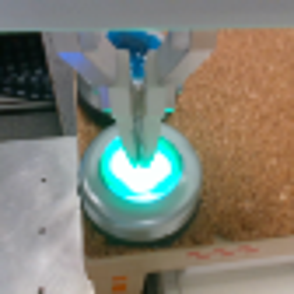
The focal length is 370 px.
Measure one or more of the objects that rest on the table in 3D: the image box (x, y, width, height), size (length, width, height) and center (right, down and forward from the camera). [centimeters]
1. round silver push light: [77, 122, 126, 120], [6.7, 6.0, 4.1], [-0.4, 2.3, 21.1] cm

